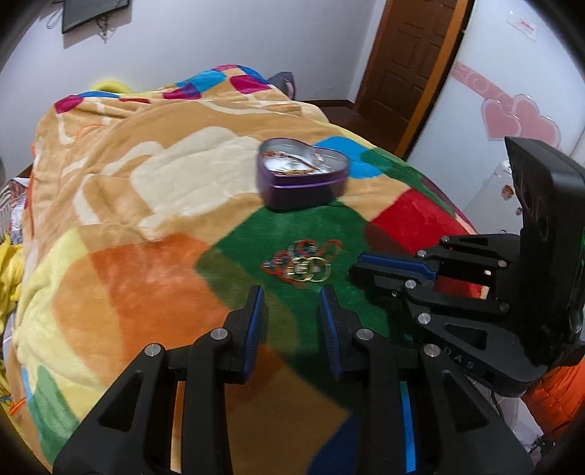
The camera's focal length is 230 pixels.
(1) depth from camera for the spot at <213, 267>
Solution: 156mm
(2) which is nearer, the spot at <408, 160> or the spot at <475, 309>
Solution: The spot at <475, 309>
(3) Guess how far the spot at <211, 74> is from the lens.
Solution: 556mm
